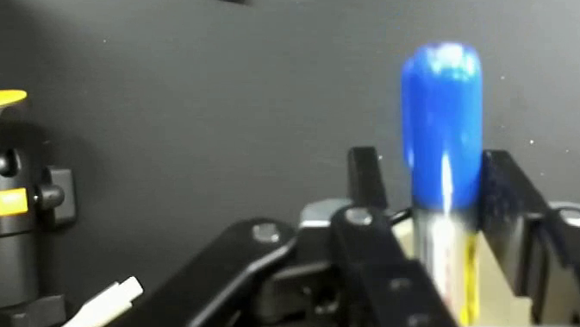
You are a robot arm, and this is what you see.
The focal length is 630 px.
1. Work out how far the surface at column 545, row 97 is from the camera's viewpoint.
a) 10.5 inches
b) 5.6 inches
a
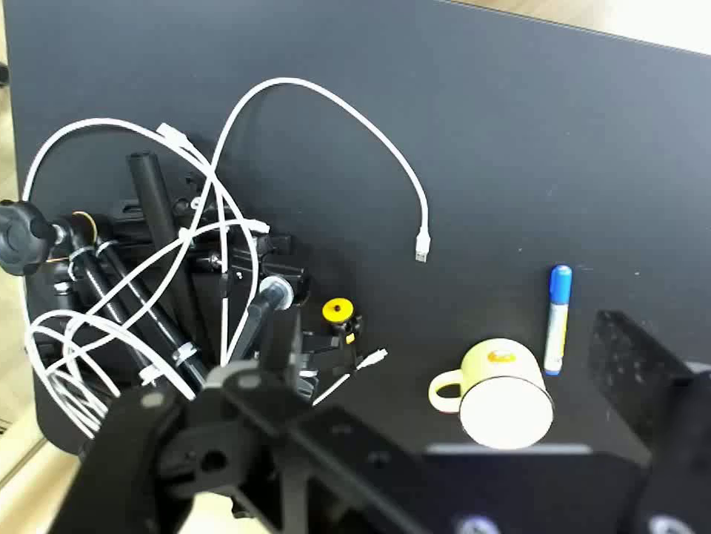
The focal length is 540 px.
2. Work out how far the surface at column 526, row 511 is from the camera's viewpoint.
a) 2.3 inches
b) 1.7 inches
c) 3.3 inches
c
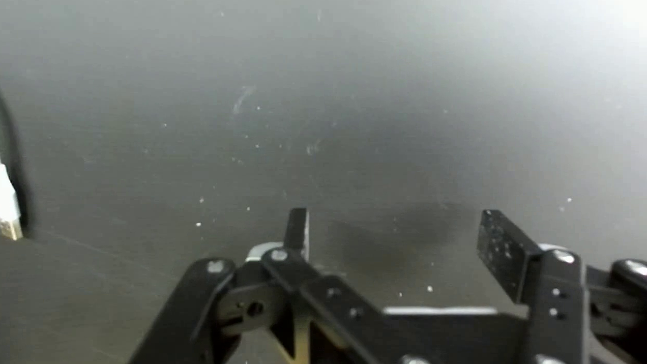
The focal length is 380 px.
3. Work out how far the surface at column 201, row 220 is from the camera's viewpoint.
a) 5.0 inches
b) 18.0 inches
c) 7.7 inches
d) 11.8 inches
c
